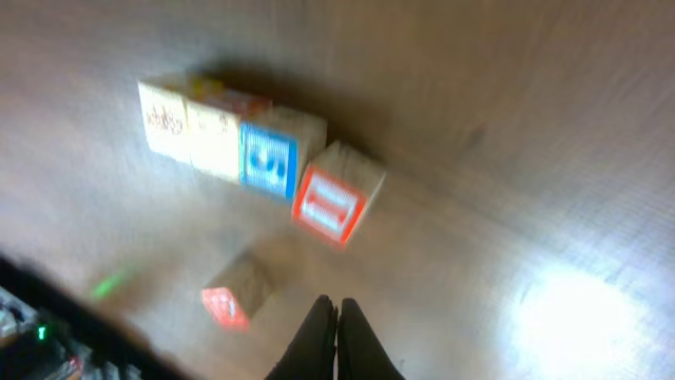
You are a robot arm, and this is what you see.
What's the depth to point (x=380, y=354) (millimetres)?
About 63 millimetres from the camera.
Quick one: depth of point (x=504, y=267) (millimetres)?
The depth is 165 millimetres.
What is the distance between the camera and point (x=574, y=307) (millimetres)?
160 millimetres or so.
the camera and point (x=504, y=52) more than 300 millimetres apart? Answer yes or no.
no
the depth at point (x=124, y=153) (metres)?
I'd estimate 0.243 metres.
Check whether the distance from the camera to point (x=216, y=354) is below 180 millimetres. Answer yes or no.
no
